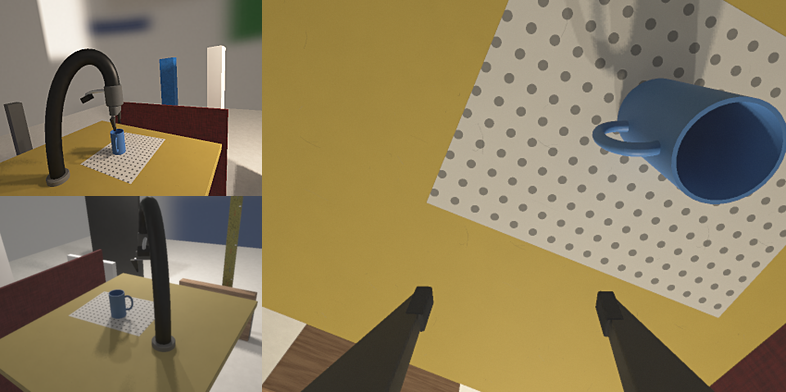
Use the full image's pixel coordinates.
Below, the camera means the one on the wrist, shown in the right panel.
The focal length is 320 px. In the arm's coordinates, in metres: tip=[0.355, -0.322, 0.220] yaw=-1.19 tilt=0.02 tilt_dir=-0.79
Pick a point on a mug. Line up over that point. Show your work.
Mug: pixel (709, 148)
Going straight down, the gripper lands at: (512, 157)
Gap right in the picture ≈ 0.165 m
Gap up in the picture ≈ 0.027 m
Picture right, in the arm's axes = (cos(yaw), sin(yaw)) = (cos(-1.19), sin(-1.19)) = (0.372, -0.928)
Picture up, in the arm's axes = (-sin(yaw), cos(yaw)) = (0.928, 0.372)
Move = gap right × picture right + gap up × picture up = 0.165 × (0.372, -0.928) + 0.027 × (0.928, 0.372) = (0.086, -0.143) m
New position = tip + move = (0.355, -0.322) + (0.086, -0.143) = (0.441, -0.465) m
Length of the move = √(0.086² + (-0.143)²) = 0.167 m
Already lined up (within 0.02 m)? 0.167 ≥ 0.02, so no
